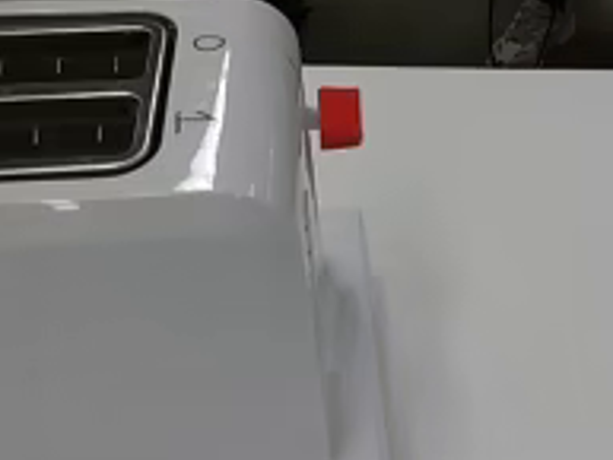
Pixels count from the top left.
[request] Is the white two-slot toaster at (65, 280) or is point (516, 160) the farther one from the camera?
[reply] point (516, 160)
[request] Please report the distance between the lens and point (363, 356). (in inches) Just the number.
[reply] 19.3
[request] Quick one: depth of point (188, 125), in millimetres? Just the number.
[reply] 364
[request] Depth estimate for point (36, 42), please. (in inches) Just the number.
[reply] 16.5
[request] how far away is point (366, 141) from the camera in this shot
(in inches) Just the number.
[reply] 27.0
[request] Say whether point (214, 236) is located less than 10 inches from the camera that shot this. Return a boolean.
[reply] false
